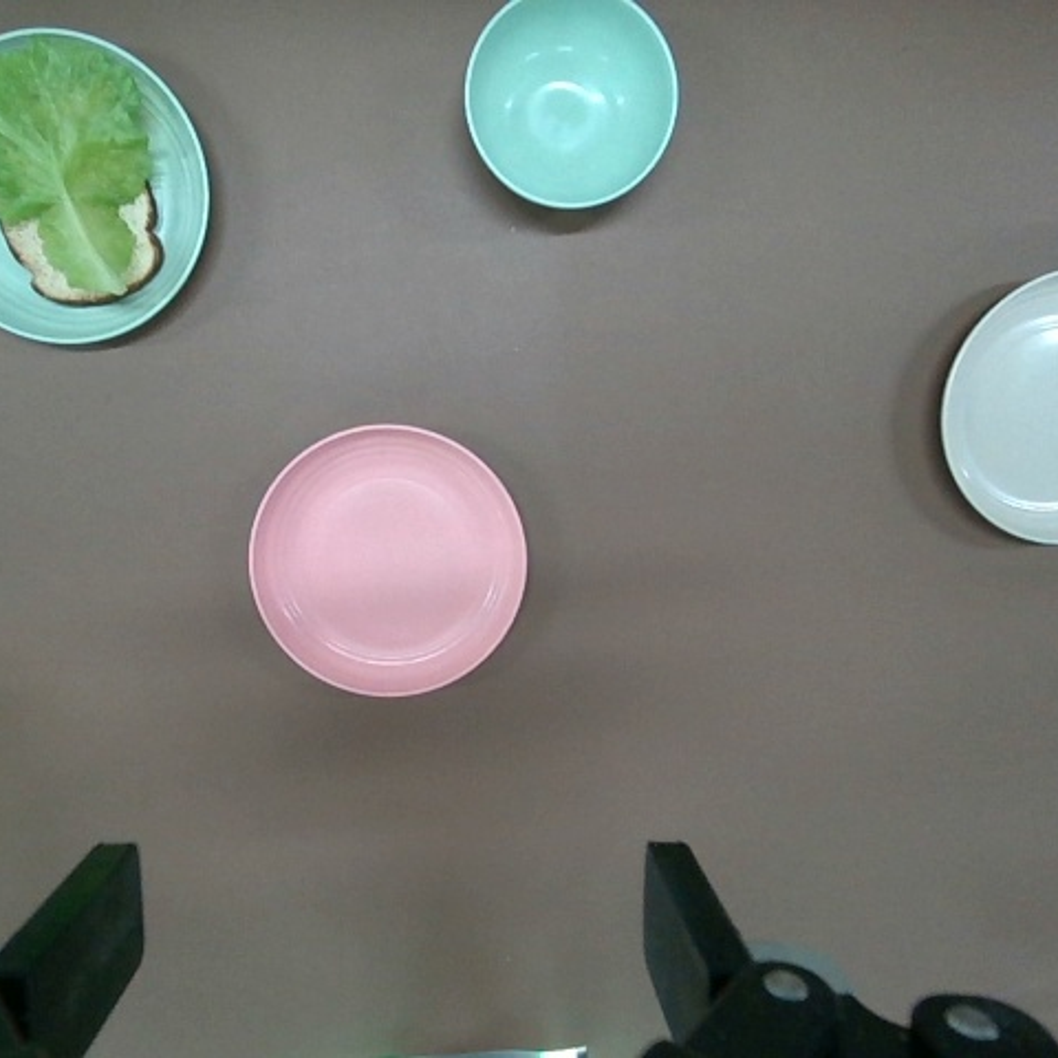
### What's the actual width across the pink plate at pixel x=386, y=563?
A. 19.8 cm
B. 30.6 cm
A

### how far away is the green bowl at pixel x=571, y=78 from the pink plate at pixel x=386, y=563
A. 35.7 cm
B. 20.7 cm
A

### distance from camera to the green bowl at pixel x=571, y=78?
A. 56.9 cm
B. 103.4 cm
A

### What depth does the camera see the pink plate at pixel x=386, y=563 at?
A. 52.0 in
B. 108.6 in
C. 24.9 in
C

